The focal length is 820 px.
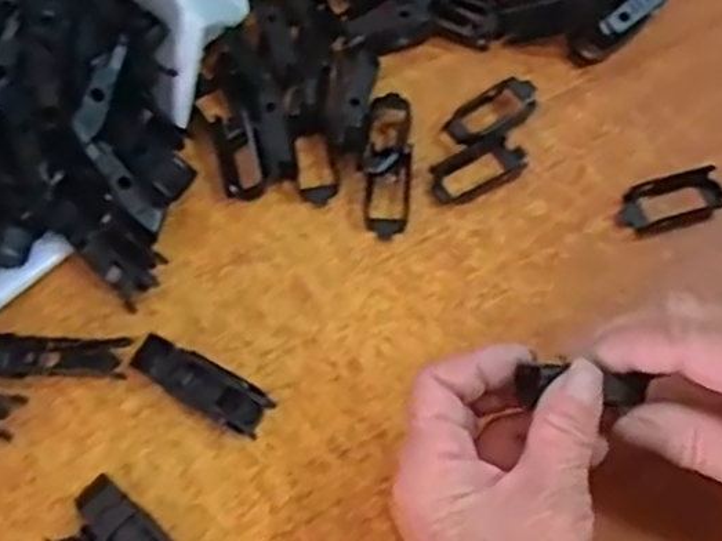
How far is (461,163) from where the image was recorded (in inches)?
16.73

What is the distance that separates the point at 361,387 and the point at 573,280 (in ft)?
0.373

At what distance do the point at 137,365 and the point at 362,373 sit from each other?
10.4cm

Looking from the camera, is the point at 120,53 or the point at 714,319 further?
the point at 120,53

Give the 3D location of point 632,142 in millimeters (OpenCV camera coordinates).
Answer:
(140, -66, 426)

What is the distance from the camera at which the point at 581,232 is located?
40.3 centimetres

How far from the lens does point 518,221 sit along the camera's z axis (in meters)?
0.406

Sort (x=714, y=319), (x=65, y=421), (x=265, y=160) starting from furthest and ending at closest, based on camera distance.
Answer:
(x=265, y=160) → (x=65, y=421) → (x=714, y=319)

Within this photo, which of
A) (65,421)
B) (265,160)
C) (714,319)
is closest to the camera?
(714,319)

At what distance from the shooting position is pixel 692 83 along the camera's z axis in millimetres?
438

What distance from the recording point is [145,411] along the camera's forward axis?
1.218 ft

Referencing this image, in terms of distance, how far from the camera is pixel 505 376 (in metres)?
0.313

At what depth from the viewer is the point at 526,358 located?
31.6 cm

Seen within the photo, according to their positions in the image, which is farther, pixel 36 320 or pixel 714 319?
pixel 36 320

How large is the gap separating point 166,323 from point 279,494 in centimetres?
9.8

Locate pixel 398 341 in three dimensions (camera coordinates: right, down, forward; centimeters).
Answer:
(1.7, 3.3, 38.4)

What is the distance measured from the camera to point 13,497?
355 mm

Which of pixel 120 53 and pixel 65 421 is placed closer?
pixel 65 421

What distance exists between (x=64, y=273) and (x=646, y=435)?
0.904ft

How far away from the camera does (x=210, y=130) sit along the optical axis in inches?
16.62

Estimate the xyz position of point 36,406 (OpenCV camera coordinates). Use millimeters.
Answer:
(-150, 63, 370)

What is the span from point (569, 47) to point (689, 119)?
73mm

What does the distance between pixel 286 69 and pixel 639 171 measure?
0.187m
